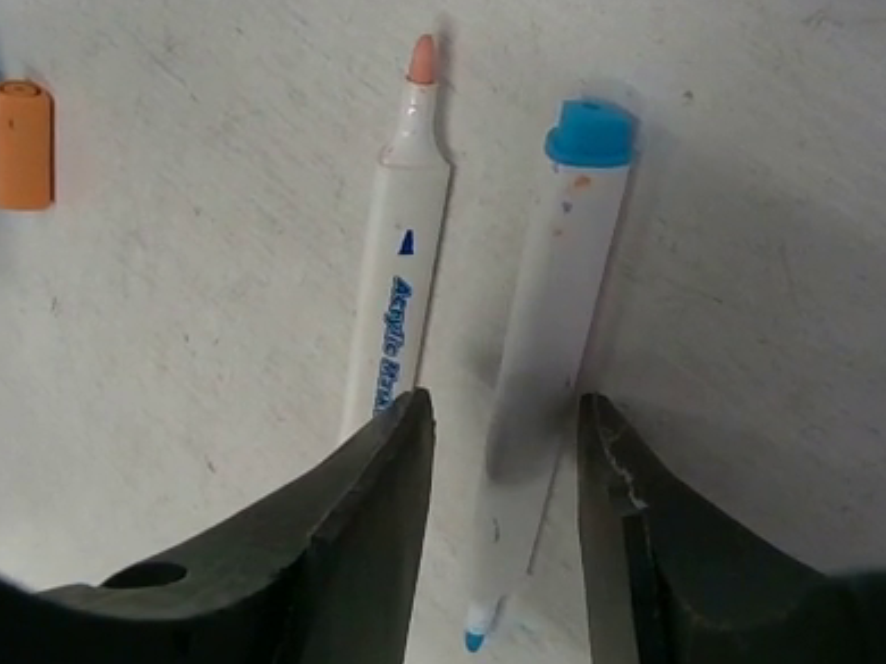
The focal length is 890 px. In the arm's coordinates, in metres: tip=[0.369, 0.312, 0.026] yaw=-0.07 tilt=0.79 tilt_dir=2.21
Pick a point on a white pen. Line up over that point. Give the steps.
White pen: pixel (589, 146)
Where the gripper would land: (518, 403)
Gap right in the picture ~ 0.016 m
Gap up in the picture ~ 0.046 m
Picture right, in the arm's axes = (cos(yaw), sin(yaw)) = (cos(-0.07), sin(-0.07)) = (0.998, -0.070)
Picture up, in the arm's axes = (-sin(yaw), cos(yaw)) = (0.070, 0.998)
Move = gap right * picture right + gap up * picture up = 0.016 * (0.998, -0.070) + 0.046 * (0.070, 0.998) = (0.019, 0.045) m
Target = tip + move = (0.369, 0.312) + (0.019, 0.045) = (0.388, 0.357) m
Distance to move = sqrt(0.019**2 + 0.045**2) = 0.049 m
Already lined up (within 0.02 m)? 0.049 >= 0.02, so no
